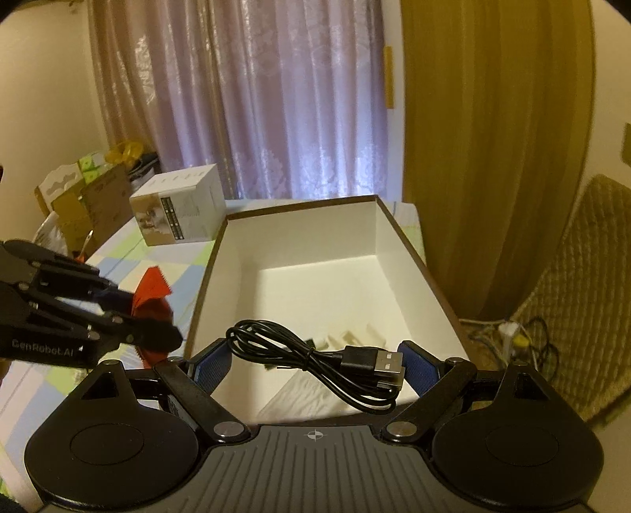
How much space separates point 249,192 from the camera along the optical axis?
1663mm

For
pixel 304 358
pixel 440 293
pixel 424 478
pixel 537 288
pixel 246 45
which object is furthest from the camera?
pixel 246 45

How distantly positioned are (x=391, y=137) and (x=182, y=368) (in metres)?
1.237

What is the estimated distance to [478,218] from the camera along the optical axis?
0.660 meters

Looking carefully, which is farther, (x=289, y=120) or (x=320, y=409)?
(x=289, y=120)

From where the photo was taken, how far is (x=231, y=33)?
1.092 m

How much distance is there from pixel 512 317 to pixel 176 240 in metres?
0.934

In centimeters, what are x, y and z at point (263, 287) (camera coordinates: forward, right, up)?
(48.1, -8.4, -2.2)

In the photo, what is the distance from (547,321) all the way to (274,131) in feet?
4.864

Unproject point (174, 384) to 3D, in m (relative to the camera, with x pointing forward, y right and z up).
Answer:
(0.074, -0.040, -0.032)

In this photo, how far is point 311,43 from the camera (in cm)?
110.1

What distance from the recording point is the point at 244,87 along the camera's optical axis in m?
1.289

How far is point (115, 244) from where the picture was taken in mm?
663

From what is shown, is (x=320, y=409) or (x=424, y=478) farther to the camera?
(x=320, y=409)

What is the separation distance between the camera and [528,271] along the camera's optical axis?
28.28 inches

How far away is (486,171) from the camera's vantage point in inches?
22.93

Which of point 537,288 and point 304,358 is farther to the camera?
point 537,288

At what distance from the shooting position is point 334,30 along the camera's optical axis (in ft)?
3.396

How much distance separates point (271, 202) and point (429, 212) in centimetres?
39.8

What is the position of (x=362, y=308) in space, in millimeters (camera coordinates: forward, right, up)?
(426, 69, -50)

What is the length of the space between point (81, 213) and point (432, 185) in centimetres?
140.1

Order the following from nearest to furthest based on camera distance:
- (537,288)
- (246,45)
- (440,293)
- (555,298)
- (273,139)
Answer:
(440,293)
(555,298)
(537,288)
(246,45)
(273,139)

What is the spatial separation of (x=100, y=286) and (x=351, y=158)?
1.463 metres
